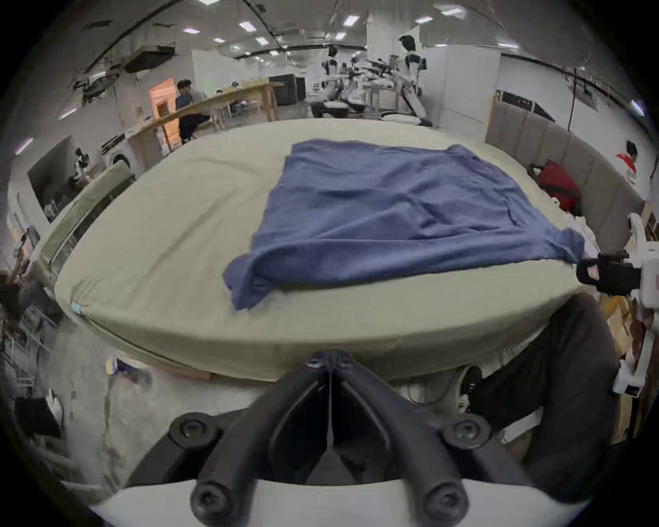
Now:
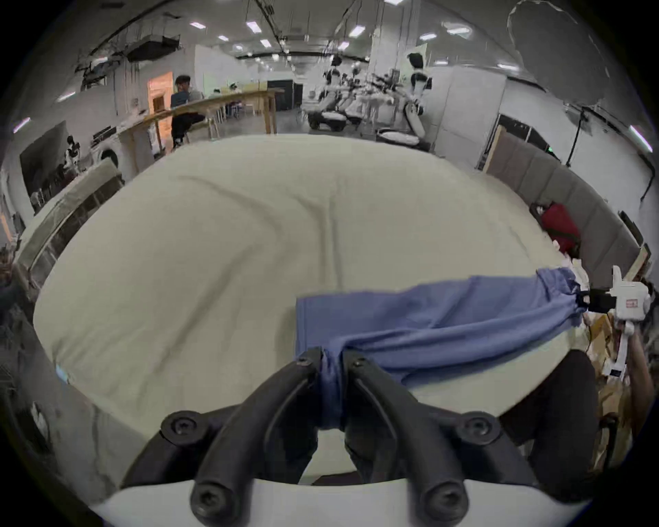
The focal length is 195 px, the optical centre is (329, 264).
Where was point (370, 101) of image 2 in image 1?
[371, 88]
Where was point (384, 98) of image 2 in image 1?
[384, 83]
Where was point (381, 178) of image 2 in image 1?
[368, 139]
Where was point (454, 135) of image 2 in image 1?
[457, 114]
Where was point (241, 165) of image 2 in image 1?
[244, 142]
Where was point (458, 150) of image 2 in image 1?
[462, 129]
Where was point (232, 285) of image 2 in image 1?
[228, 206]
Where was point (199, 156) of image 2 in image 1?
[206, 143]
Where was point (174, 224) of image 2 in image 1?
[186, 184]
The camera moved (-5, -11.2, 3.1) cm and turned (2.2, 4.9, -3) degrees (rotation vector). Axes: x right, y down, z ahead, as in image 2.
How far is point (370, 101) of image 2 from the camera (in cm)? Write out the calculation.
Match in image 1: (371, 88)
Lens distortion: too large to triangulate
Depth ≈ 291.2 cm
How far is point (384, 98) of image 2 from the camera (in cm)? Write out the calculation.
Match in image 1: (384, 83)
Lens distortion: too large to triangulate
Depth ≈ 263.1 cm
